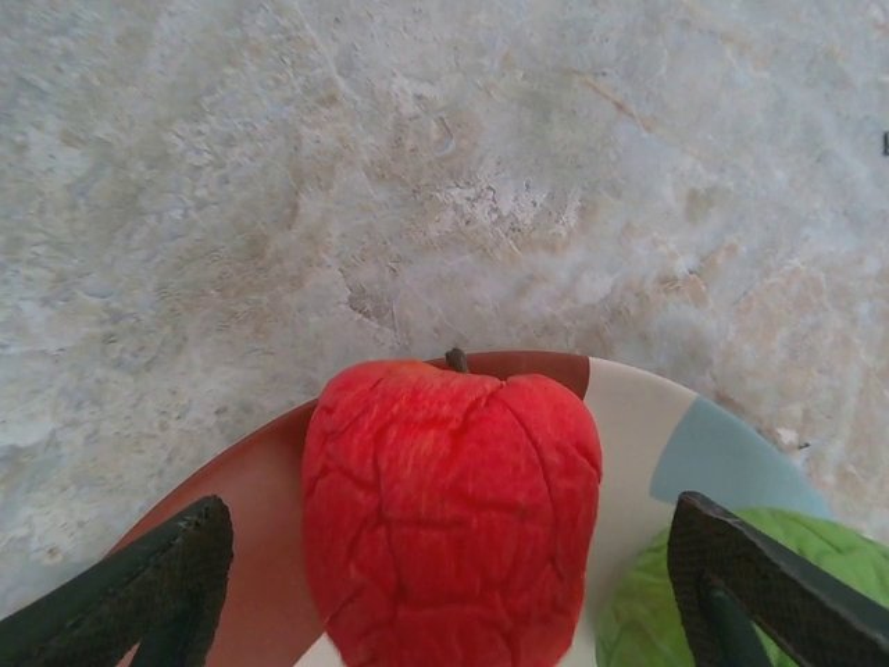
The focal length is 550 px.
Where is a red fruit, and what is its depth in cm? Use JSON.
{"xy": [452, 482], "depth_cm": 8.3}
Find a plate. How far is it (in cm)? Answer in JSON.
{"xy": [671, 443], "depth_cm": 15.5}
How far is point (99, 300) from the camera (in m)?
0.127
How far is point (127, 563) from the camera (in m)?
0.069
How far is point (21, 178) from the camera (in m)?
0.126
